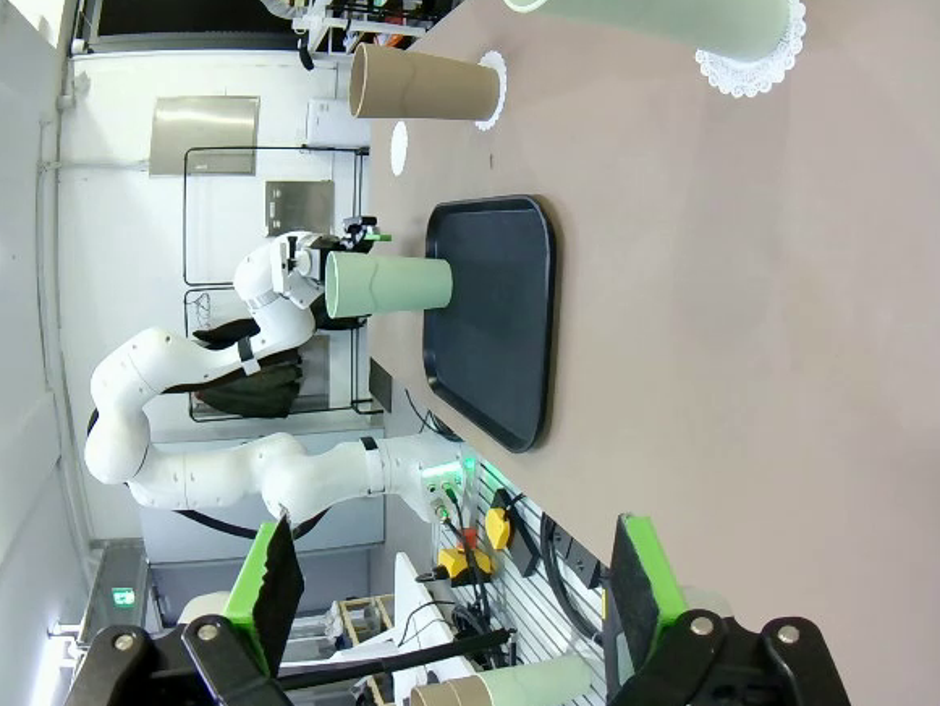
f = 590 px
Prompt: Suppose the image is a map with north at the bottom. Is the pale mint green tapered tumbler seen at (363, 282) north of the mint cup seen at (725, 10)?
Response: Yes

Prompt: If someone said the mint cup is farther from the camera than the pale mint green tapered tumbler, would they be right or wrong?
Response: Wrong

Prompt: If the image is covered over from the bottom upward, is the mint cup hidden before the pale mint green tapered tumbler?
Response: No

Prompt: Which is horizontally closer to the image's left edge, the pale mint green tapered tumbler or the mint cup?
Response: The pale mint green tapered tumbler

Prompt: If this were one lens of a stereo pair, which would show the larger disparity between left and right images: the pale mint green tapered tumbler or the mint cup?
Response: The mint cup

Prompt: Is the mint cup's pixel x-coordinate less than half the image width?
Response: No

